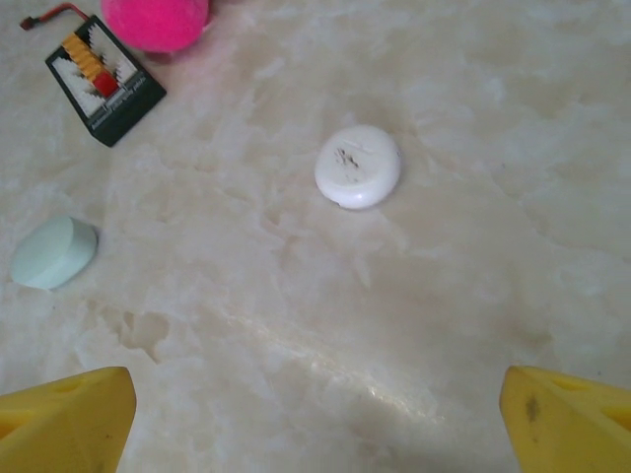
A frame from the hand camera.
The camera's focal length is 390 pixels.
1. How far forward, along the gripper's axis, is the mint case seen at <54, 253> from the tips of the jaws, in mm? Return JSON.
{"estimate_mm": 164}
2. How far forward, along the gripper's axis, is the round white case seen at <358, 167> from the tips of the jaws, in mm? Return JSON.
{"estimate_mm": 136}
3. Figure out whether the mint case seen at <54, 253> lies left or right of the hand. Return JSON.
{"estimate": "left"}
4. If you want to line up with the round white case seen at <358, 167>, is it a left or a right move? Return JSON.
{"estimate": "right"}
